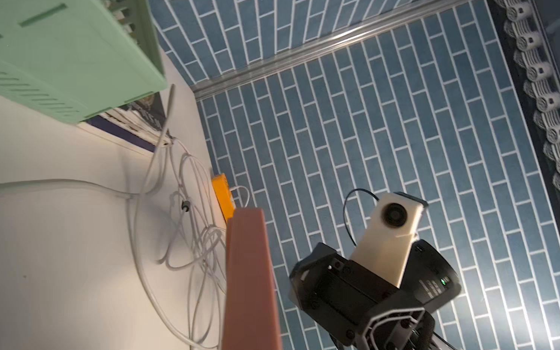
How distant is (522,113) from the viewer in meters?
0.72

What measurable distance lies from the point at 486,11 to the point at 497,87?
17.7 centimetres

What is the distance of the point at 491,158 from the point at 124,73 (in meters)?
0.83

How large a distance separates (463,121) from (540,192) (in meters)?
0.24

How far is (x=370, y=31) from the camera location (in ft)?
2.37

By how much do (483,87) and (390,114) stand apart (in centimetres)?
21.9

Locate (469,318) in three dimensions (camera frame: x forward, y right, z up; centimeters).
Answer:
(67.6, 48.2, -34.8)

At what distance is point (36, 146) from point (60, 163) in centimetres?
1.8

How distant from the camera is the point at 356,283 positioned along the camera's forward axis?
240 mm

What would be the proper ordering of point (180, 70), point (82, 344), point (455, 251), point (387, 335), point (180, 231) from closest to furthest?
point (82, 344) < point (387, 335) < point (180, 231) < point (180, 70) < point (455, 251)

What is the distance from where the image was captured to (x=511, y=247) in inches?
27.15

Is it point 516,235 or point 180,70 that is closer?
point 180,70

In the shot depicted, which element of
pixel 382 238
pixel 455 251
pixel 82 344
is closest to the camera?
pixel 82 344

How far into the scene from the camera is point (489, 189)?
0.70 meters

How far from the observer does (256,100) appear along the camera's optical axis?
2.379 feet

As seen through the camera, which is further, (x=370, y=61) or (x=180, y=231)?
(x=370, y=61)

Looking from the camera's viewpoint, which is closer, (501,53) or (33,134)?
(33,134)

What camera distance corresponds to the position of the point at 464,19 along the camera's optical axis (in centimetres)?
73.6

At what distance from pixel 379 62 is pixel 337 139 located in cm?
21.1

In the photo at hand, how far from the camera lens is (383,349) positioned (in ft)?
0.71

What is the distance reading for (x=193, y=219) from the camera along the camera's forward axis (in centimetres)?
38.8

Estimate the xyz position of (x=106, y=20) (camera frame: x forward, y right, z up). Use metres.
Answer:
(0.120, -0.084, 0.070)

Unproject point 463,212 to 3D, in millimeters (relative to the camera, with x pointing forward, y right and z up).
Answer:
(698, 461, -93)
